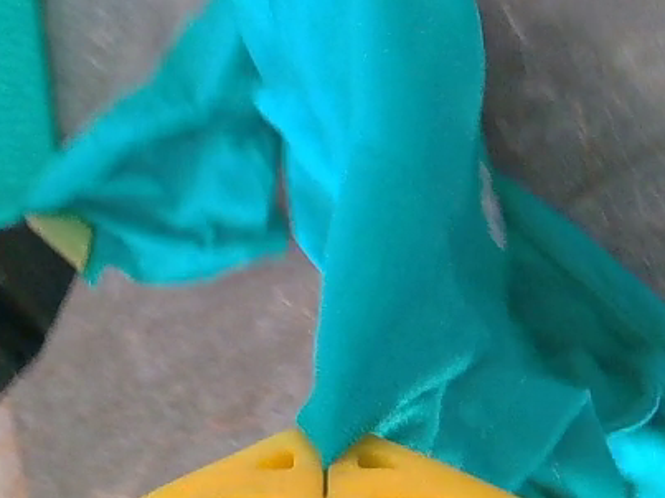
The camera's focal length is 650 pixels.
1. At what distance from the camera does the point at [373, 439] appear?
8.6 cm
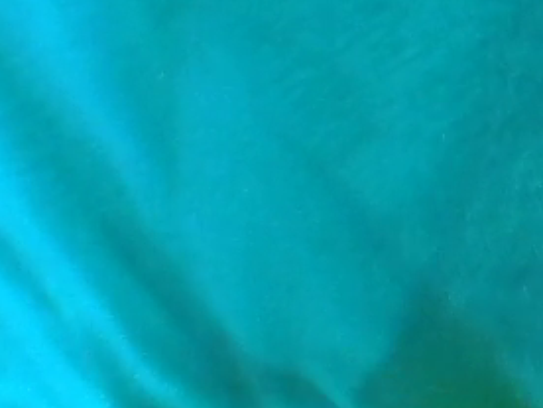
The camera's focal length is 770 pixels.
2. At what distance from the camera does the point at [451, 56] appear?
6.4 cm
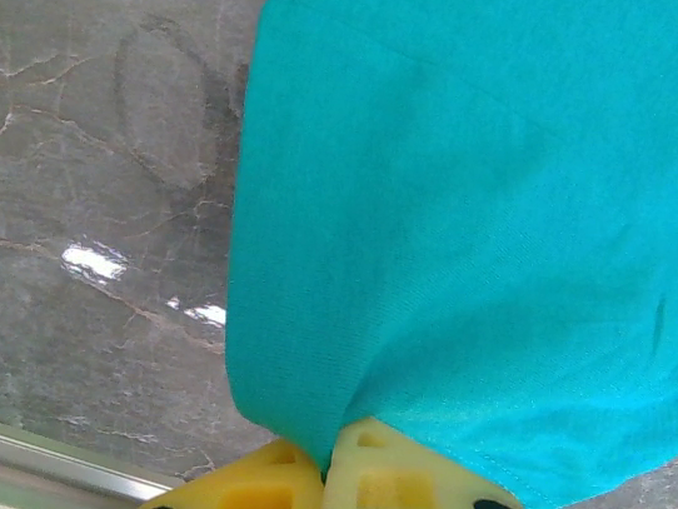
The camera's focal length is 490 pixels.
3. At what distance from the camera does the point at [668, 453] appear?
17.2 cm
